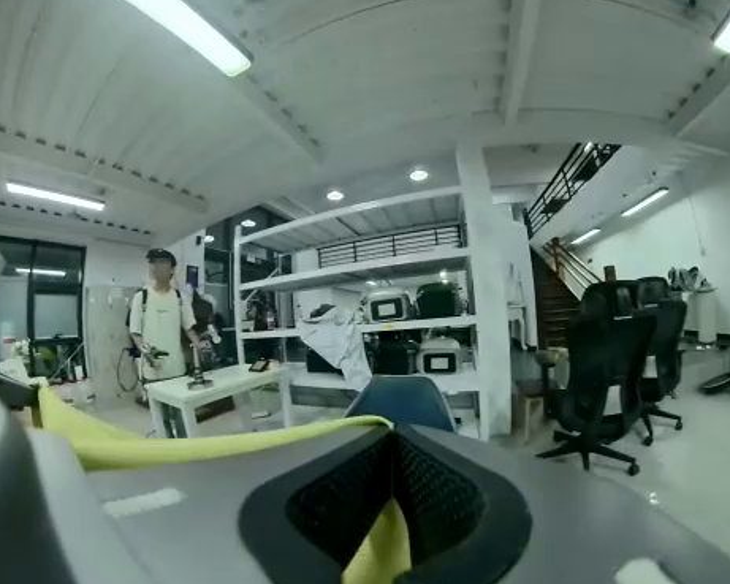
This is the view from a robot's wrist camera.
lens-to-surface at <499, 399> distance - 1.59 m.
the surface at <189, 282>–the surface at <580, 420> distance - 6.19 m.
the surface at <190, 257> to the surface at <499, 399> straight line - 5.97 m.
the surface at <189, 282> or the surface at <580, 420> in front - The surface at <580, 420>.
front-most of the surface at <558, 231>, the surface at <477, 91> - The surface at <477, 91>.
the surface at <277, 322> → the surface at <558, 231> length - 5.91 m.
the surface at <190, 257> depth - 4.69 m.
